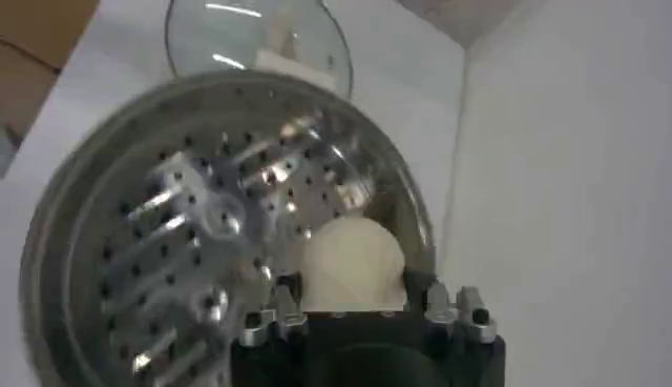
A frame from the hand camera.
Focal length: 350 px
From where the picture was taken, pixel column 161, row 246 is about 0.283 m away.
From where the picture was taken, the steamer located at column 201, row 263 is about 0.296 m away.
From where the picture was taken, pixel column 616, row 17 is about 0.468 m away.
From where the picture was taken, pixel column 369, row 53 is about 0.613 m away.
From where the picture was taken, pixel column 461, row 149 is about 0.650 m away.
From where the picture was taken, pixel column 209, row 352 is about 0.287 m away.
